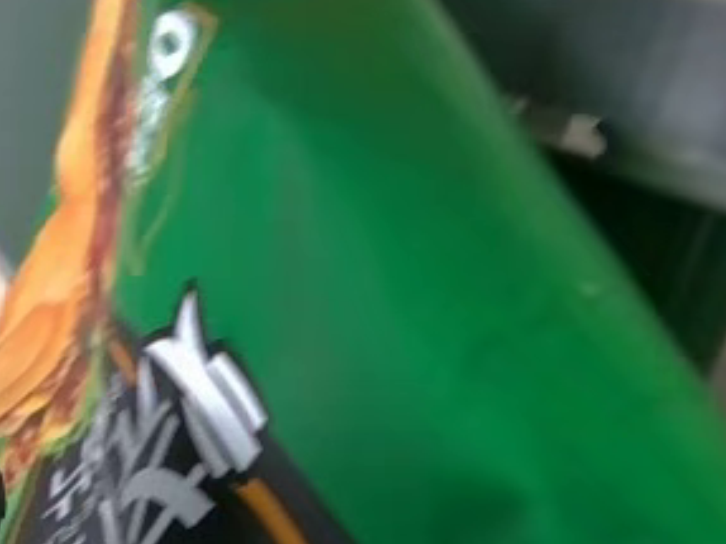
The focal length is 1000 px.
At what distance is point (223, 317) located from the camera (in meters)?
0.096

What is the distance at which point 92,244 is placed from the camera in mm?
137

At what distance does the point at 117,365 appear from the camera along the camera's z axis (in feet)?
0.366

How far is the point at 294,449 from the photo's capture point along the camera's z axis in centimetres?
8.2

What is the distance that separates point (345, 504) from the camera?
0.242 ft

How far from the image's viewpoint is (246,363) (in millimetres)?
91

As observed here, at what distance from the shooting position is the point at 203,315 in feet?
0.324

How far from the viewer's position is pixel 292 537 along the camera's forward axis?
7.9 cm

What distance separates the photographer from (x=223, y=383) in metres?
0.093
